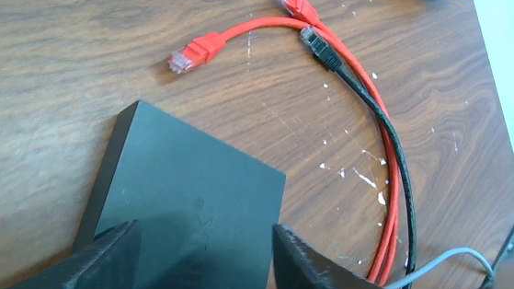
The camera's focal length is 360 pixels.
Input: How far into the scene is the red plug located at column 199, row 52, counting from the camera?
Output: about 20.4 centimetres
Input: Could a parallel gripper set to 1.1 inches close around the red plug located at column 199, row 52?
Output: yes
